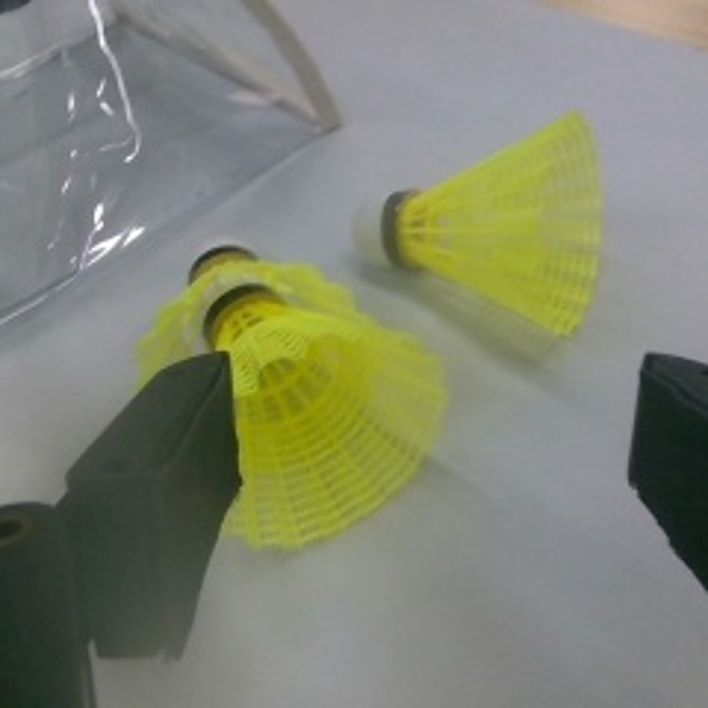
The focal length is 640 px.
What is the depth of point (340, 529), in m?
0.174
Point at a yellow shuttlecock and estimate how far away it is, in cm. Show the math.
Pixel: (500, 228)
Opposite edges: (466, 173), (534, 323)
Span in pixels = sqrt((534 - 466)**2 + (323 - 173)**2) = 165 px
Real span ~ 5.2 cm
Depth = focal length * real span / span in pixels = 640 * 5.2 / 165 = 20.2 cm
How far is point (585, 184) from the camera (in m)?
0.197
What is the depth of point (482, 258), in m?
0.203
